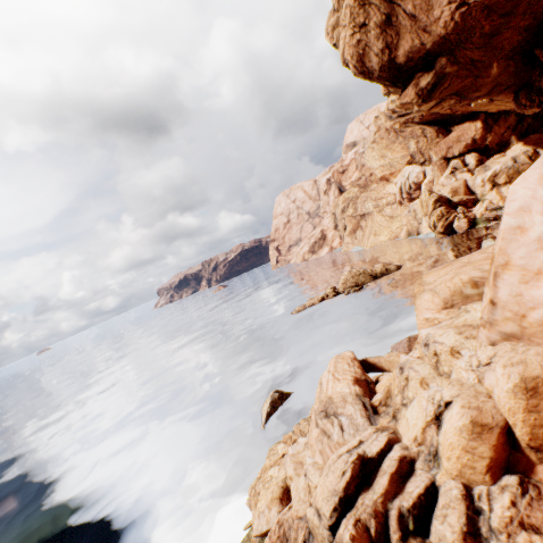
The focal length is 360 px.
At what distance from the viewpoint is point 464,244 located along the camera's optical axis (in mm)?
50226

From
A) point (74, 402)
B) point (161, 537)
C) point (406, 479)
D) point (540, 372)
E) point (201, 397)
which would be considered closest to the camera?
point (540, 372)

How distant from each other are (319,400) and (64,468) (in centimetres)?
3069

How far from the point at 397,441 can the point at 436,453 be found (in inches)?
46.6

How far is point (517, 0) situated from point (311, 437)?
111ft

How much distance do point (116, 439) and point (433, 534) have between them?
33.0 metres

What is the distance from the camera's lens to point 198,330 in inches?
2995

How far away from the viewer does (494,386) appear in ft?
26.7

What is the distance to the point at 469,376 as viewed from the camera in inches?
355

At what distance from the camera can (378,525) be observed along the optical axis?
811 cm

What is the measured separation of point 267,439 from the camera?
73.0 feet

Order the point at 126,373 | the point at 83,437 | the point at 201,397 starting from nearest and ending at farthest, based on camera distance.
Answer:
the point at 201,397 < the point at 83,437 < the point at 126,373

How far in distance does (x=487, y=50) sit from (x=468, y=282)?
30498 mm

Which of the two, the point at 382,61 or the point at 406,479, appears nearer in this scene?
the point at 406,479

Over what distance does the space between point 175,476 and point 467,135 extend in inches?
2798

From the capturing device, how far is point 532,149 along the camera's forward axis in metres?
58.5

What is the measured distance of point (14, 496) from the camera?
99.1 feet

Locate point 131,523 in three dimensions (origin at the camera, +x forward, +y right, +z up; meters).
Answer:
(19.60, -7.85, -14.14)

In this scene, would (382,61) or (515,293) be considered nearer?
(515,293)

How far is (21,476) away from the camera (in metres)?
34.4

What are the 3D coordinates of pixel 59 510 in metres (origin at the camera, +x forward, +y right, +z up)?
(24.40, -14.72, -16.69)

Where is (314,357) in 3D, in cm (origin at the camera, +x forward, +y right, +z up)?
(3256, 387, -789)

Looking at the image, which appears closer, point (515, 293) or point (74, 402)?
point (515, 293)
